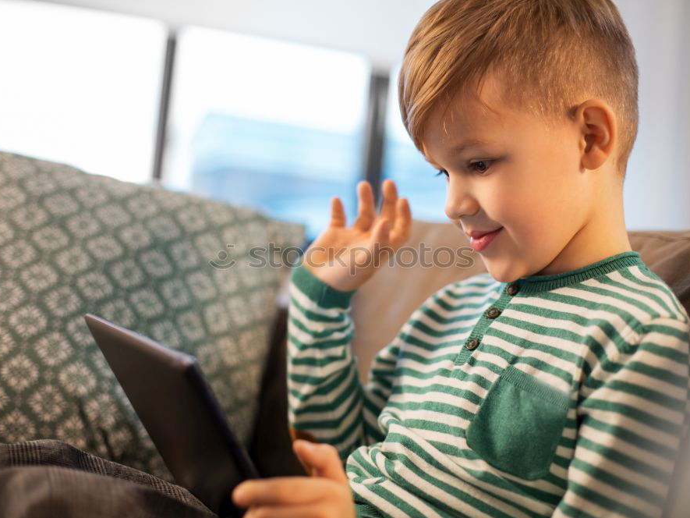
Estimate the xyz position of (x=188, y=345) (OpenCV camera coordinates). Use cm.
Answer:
(-24, 13, 96)

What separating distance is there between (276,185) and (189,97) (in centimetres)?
73

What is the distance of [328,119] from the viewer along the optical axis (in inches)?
144

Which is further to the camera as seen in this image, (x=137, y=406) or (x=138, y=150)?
(x=138, y=150)

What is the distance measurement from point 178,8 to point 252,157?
921 millimetres

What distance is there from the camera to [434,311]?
85 cm

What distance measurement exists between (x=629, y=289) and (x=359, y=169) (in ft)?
10.0

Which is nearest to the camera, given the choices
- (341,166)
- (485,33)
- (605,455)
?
(605,455)

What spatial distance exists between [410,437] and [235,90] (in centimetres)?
313

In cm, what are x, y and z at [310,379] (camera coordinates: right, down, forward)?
(-5, 16, 85)

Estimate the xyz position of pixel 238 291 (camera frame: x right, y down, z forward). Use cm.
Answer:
(-17, 5, 102)

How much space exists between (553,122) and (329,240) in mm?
375

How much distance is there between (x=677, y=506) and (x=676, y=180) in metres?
2.10

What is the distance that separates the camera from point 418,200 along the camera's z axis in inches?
146

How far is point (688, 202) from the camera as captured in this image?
2361 mm

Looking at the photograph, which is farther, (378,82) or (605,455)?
(378,82)

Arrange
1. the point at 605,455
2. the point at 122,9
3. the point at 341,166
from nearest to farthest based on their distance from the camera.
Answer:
1. the point at 605,455
2. the point at 122,9
3. the point at 341,166

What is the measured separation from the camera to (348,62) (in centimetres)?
357

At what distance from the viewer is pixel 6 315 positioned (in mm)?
866

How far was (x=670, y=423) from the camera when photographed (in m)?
0.54

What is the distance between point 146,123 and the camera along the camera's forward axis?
11.1 feet

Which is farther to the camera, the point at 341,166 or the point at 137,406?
the point at 341,166

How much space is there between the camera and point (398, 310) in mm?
1009
